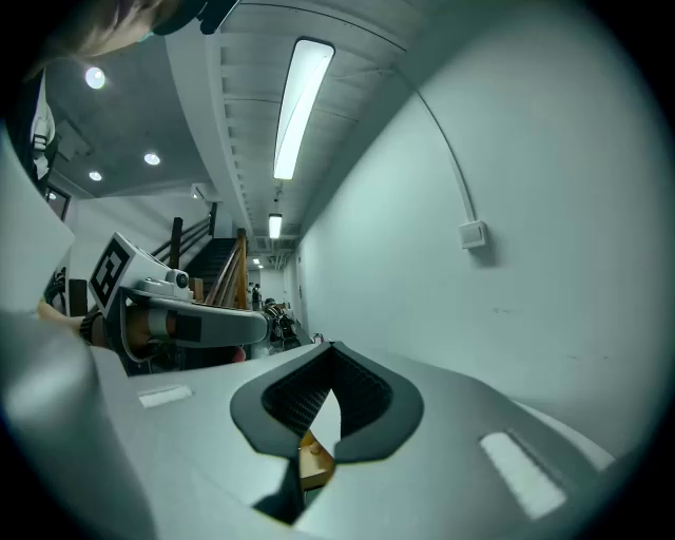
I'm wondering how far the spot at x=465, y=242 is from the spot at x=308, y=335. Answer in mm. Around 3299mm.
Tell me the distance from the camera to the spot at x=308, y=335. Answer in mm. Depth: 3180mm.
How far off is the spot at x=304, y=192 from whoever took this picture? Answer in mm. Its depth is about 2195mm.
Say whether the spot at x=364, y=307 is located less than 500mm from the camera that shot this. No.
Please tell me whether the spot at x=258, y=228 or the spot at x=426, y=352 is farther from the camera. The spot at x=258, y=228 is farther.
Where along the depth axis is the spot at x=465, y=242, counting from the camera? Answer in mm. It's about 449mm away.
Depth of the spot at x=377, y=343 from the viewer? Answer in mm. Somewhere near 1014mm.
